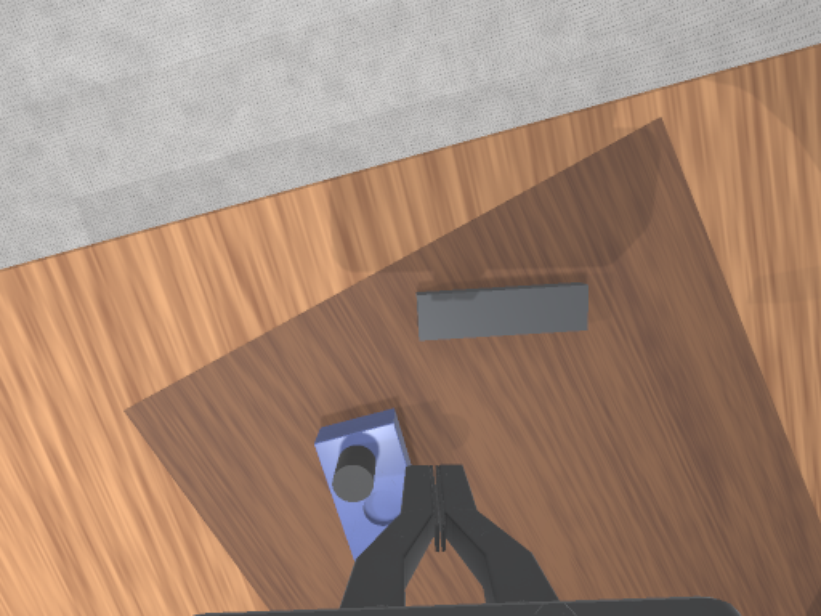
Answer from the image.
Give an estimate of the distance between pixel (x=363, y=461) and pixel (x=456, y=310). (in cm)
10.7 centimetres
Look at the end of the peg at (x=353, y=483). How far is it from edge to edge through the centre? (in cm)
2.5 centimetres
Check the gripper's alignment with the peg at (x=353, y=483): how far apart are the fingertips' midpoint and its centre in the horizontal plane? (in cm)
6.7 centimetres
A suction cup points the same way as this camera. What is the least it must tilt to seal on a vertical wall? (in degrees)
79°
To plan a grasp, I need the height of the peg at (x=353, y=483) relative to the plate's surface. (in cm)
2.3 centimetres
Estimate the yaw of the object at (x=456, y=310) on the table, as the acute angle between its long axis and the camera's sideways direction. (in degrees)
3°
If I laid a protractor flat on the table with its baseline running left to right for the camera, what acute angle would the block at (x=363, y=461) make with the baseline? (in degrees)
75°
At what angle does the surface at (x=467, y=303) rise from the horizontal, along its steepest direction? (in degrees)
0°
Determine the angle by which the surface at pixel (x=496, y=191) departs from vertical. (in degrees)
90°
